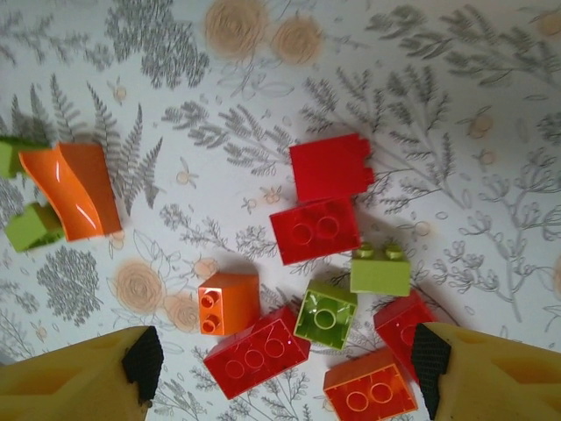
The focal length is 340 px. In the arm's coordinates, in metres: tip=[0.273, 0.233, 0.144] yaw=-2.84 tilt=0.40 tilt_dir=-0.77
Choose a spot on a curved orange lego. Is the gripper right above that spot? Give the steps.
Curved orange lego: at (74, 202)
Spot straight below the gripper: (321, 254)
Gap right in the image ≈ -0.166 m
Gap up in the image ≈ 0.032 m
Image right, in the arm's axes = (cos(yaw), sin(yaw)) = (cos(-2.84), sin(-2.84)) = (-0.955, -0.297)
Image up, in the arm's axes = (-sin(yaw), cos(yaw)) = (0.297, -0.955)
Move = gap right * image right + gap up * image up = -0.166 * (-0.955, -0.297) + 0.032 * (0.297, -0.955) = (0.168, 0.019) m
New position = tip + move = (0.273, 0.233) + (0.168, 0.019) = (0.441, 0.252) m
Length of the move = sqrt(0.168^2 + 0.019^2) = 0.169 m
Lined up (within 0.02 m)? 0.169 >= 0.02, so no
